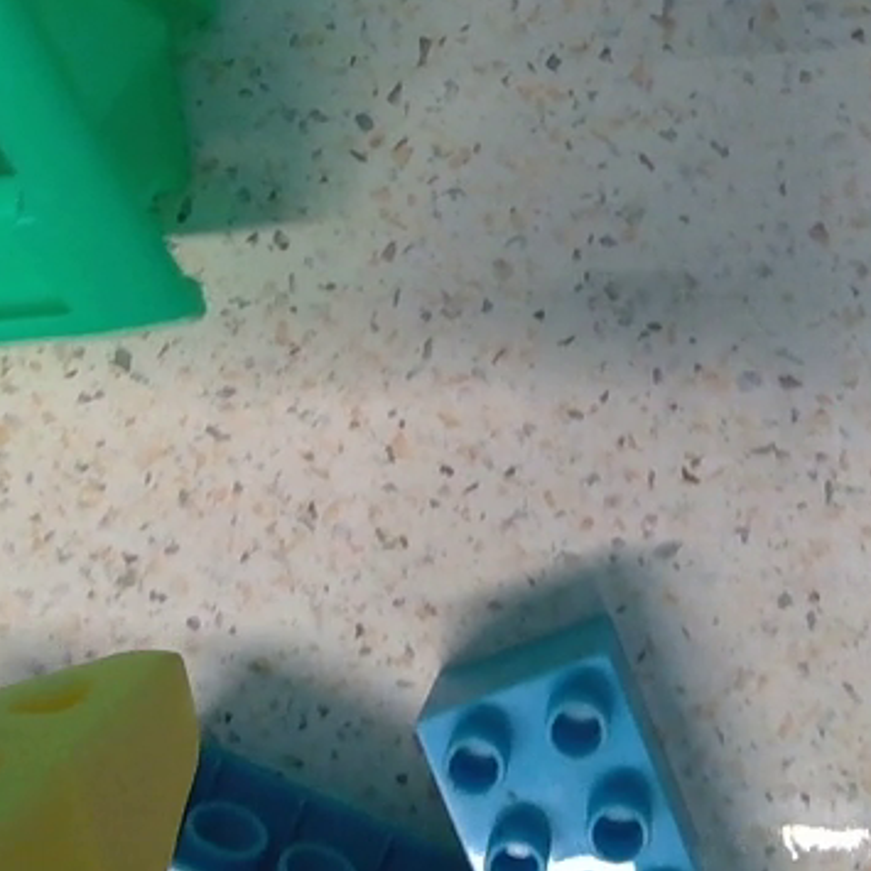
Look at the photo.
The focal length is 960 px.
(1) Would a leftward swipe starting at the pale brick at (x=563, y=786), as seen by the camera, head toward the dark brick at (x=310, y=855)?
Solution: Yes
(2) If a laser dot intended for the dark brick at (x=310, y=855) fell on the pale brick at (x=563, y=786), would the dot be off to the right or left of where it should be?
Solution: Right
